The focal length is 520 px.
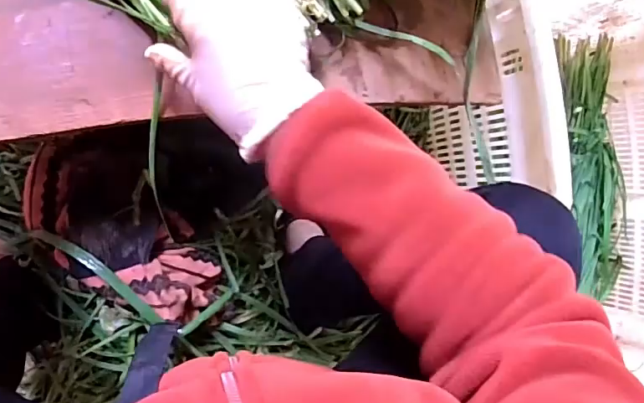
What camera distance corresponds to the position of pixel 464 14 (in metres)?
0.487

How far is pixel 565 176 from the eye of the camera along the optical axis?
51.1cm

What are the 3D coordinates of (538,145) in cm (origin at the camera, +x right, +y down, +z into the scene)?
(24.9, -6.9, 54.6)

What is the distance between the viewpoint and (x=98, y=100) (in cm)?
37.0

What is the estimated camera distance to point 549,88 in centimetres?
50.9

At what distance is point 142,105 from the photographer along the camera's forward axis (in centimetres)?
38.5

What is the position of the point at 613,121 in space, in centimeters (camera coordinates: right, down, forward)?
(58.8, -17.5, 89.4)

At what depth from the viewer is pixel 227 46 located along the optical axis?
0.290 metres

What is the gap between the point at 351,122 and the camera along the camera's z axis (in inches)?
11.81

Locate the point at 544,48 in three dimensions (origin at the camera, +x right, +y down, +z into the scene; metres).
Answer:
(0.250, -0.170, 0.509)

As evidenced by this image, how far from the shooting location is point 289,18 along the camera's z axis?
0.312m

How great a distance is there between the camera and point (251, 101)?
295 millimetres
